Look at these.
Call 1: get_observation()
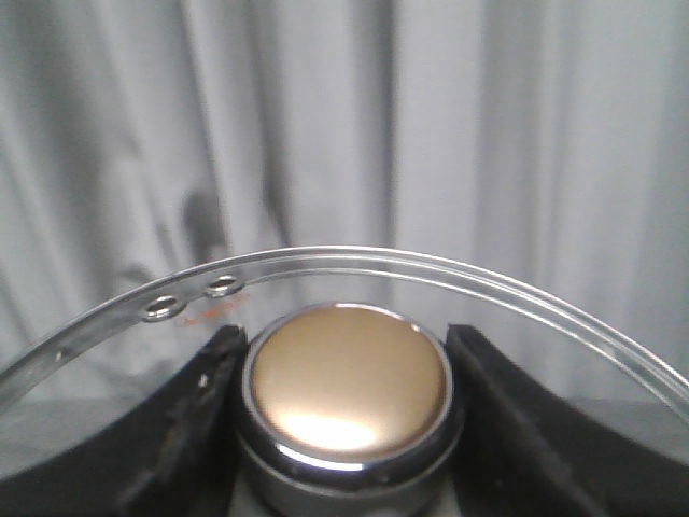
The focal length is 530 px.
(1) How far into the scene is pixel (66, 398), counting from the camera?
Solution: 184mm or so.
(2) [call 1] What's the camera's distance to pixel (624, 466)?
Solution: About 60mm.
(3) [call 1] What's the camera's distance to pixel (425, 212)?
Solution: 531mm or so.
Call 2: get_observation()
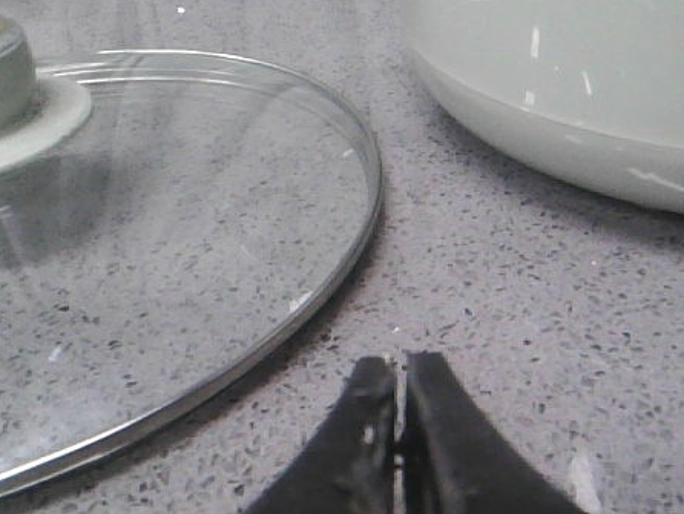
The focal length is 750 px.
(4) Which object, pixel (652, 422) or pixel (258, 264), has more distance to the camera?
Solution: Pixel (258, 264) sits farther back.
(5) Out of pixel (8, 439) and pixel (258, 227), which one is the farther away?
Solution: Pixel (258, 227) is further.
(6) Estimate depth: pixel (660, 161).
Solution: Maybe 189mm.
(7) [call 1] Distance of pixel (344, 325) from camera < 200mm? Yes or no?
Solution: yes
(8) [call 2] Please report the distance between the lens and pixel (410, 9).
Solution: That's 252mm.
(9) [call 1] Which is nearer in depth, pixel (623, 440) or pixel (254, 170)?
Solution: Pixel (623, 440).
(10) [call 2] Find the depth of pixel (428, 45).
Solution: 240mm or so.
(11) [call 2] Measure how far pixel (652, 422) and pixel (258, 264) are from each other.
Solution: The distance is about 121mm.
